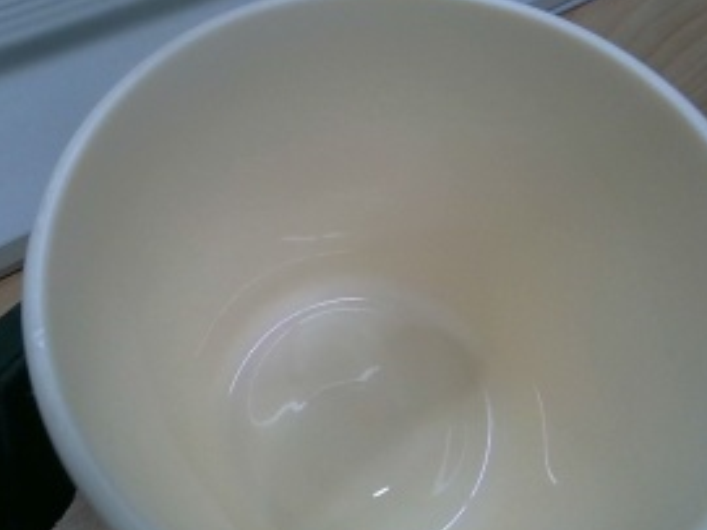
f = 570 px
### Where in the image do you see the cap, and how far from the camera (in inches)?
I can't tell, because I don't see any cap.

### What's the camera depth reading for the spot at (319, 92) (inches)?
It's 3.7 in away.

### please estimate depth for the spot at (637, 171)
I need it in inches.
Somewhere near 3.4 in.

